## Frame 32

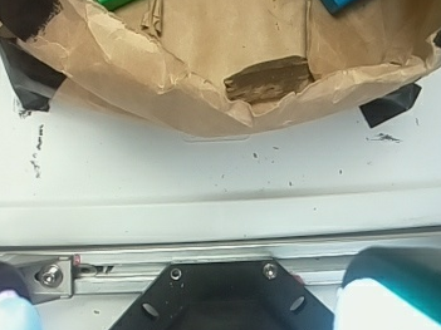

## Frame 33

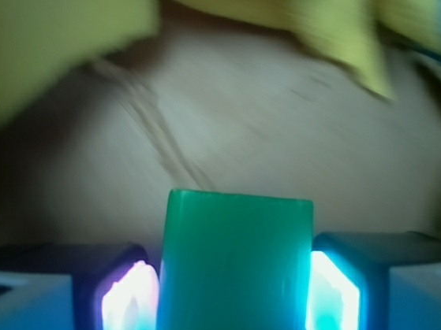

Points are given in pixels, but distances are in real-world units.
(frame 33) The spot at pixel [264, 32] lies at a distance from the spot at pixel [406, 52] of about 66 mm.
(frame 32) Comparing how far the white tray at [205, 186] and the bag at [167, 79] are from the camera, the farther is the white tray.
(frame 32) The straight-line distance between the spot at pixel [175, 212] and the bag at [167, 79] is 138 mm.
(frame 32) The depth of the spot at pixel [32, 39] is 166 mm.
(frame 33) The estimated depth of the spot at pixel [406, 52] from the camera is 110 mm.
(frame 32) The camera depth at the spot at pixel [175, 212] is 278 mm.
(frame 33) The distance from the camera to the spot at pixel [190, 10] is 101 mm.
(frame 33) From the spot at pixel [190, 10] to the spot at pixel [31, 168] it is 85 mm.
